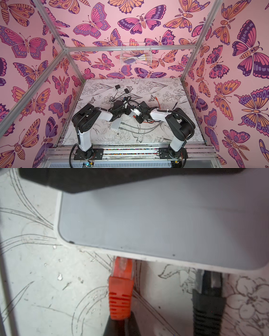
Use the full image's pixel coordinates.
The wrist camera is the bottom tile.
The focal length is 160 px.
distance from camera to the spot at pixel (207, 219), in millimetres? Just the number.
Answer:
73
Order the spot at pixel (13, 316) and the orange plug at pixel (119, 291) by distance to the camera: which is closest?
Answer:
orange plug at pixel (119, 291)
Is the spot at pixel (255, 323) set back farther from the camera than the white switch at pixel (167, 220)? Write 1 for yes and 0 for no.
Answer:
1
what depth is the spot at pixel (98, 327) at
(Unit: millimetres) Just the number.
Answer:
106
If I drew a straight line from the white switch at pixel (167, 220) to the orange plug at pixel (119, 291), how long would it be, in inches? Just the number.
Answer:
1.6
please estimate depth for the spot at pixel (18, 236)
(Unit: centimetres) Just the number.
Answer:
10.7
